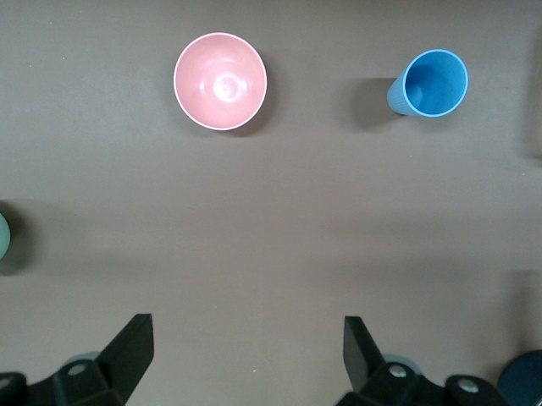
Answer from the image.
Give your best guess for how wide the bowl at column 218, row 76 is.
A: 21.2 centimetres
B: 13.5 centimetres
B

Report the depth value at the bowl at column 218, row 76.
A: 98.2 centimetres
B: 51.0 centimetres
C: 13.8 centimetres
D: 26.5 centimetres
B

